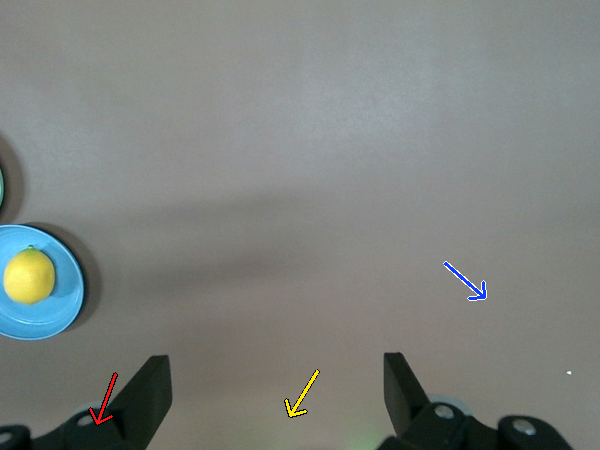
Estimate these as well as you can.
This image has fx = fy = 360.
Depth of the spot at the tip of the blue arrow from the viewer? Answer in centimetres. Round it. 61 cm
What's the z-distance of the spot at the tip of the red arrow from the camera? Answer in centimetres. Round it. 10 cm
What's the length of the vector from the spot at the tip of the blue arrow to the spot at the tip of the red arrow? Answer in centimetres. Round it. 63 cm
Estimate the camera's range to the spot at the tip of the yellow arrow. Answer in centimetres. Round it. 66 cm
